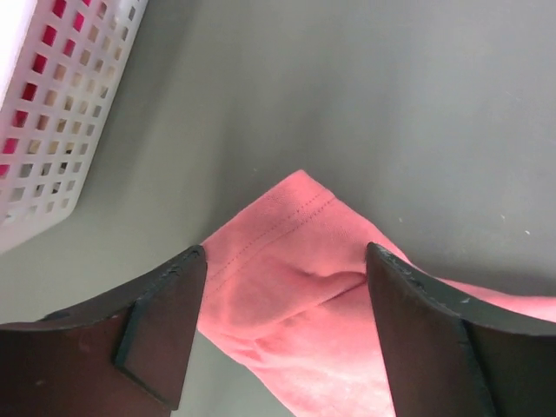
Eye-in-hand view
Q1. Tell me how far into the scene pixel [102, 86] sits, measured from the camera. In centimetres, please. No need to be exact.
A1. Estimated at 17 cm.

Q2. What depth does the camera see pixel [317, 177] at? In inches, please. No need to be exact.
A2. About 7 in from the camera.

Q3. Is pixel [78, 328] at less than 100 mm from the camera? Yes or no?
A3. Yes

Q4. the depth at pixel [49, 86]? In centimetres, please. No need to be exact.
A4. I'd say 13 cm.

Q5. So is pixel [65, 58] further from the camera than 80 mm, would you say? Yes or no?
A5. Yes

